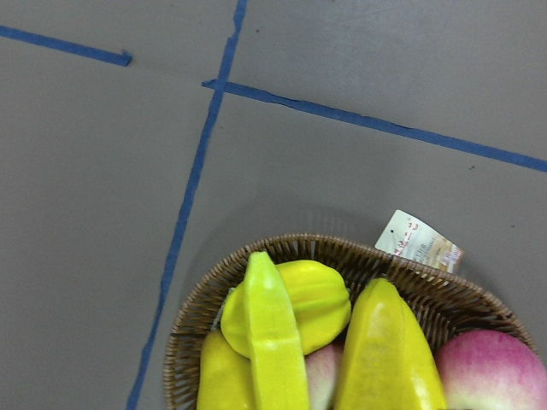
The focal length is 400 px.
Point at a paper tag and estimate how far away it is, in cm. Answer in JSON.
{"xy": [407, 238], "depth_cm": 35.3}
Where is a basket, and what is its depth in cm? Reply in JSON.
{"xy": [449, 305], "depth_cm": 34.0}
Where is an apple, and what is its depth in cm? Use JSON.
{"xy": [489, 371], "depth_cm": 27.6}
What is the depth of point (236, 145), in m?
0.37
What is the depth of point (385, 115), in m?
0.36
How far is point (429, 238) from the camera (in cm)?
35.4
